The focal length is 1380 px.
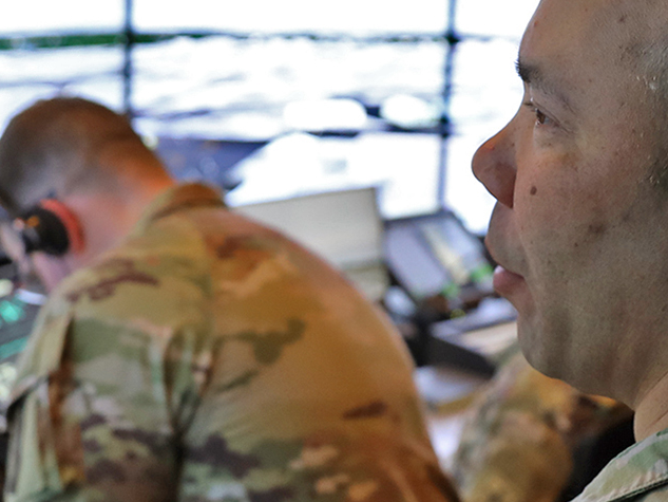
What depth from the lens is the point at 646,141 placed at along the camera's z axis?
87 cm

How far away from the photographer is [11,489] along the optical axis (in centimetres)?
169

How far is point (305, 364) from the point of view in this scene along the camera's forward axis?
172 centimetres

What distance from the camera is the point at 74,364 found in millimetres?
1687

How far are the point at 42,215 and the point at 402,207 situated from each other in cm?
244

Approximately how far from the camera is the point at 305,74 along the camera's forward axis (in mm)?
5196

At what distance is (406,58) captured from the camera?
5.22 m

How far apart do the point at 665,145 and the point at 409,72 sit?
14.4 ft

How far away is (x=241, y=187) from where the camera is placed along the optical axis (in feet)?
14.3

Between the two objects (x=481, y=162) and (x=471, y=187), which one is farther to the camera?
(x=471, y=187)

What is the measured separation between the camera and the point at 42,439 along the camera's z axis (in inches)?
65.1

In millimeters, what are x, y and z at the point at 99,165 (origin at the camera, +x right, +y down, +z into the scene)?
(-326, -121, 1915)

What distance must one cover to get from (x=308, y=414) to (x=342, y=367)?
82mm

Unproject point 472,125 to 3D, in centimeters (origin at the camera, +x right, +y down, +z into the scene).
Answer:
(48, -45, 518)

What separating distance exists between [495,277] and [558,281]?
86mm

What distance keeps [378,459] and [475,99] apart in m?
3.58

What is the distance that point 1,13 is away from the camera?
14.3 ft

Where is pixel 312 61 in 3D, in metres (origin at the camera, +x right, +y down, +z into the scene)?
(-0.09, -0.70, 5.21)

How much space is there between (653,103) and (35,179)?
123 cm
